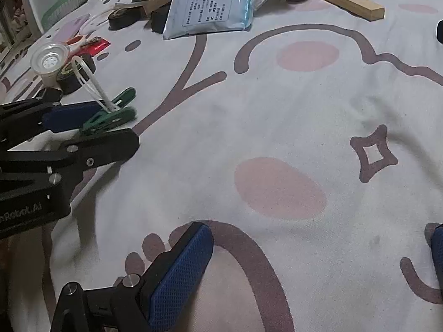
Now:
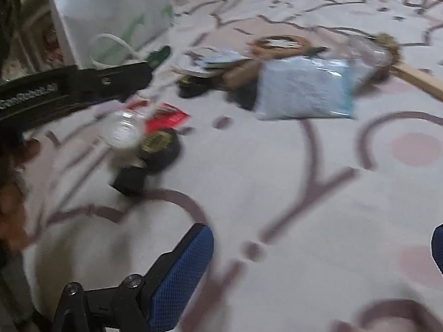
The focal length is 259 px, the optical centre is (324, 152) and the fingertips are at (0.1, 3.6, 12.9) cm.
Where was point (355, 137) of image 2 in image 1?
[243, 46]
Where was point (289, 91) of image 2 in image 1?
[192, 9]
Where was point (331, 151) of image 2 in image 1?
[212, 60]
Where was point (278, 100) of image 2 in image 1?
[181, 18]
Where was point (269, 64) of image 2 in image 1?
out of view
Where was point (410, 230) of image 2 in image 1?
[259, 137]
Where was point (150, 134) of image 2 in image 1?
[69, 60]
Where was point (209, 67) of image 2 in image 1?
out of view
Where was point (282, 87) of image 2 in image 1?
[186, 6]
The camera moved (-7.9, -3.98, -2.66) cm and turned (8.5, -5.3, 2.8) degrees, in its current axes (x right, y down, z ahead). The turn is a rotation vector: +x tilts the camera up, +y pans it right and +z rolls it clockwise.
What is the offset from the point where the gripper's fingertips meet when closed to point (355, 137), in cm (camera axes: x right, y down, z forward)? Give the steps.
In image 1: (243, 46)
Lens distortion: too large to triangulate
Depth by eye: about 23.0 cm
Right of the camera = (x - centre x) * depth / focal length = (355 - 324) * 23.0 / 259 = 2.8 cm
Down from the camera = (y - centre y) * depth / focal length = (137 - 152) * 23.0 / 259 = -1.3 cm
From the fingertips = (right, down, depth) - fingertips = (2.8, -1.3, 23.0) - (0.1, 3.6, 12.9) = (2.7, -4.9, 10.1) cm
Between the fingers? no
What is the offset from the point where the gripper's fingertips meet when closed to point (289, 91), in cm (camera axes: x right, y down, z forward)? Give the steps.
In image 1: (192, 9)
Lens distortion: too large to triangulate
Depth by eye: about 25.5 cm
Right of the camera = (x - centre x) * depth / focal length = (289 - 324) * 25.5 / 259 = -3.4 cm
Down from the camera = (y - centre y) * depth / focal length = (91 - 152) * 25.5 / 259 = -6.0 cm
From the fingertips = (right, down, depth) - fingertips = (-3.4, -6.0, 25.5) - (0.1, 3.6, 12.9) = (-3.5, -9.6, 12.6) cm
Between the fingers? no
